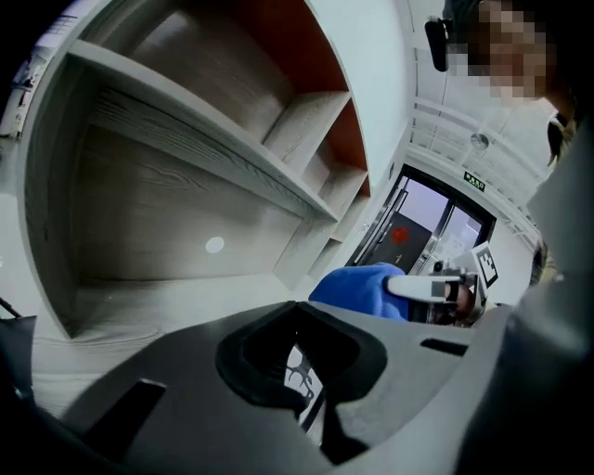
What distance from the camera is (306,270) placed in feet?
1.693

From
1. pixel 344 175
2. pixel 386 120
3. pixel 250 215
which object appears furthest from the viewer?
pixel 386 120

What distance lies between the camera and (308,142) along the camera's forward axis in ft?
0.686

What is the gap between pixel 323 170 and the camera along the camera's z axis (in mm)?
477

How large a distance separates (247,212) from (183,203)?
156 mm

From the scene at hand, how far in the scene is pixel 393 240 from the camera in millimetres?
3646

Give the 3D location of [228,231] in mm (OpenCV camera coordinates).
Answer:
(-173, -15, 338)

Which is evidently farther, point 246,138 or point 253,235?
point 253,235

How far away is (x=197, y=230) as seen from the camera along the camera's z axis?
27.3 centimetres

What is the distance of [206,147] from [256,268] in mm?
418

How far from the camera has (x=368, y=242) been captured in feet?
8.757

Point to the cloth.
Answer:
(358, 286)

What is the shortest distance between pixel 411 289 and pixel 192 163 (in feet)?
1.198

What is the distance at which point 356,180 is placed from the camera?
0.459 metres

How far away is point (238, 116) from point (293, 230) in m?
0.413

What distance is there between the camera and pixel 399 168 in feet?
6.050

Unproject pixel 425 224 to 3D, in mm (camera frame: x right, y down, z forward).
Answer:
(3404, -347, 2920)

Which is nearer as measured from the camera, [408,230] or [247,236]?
[247,236]
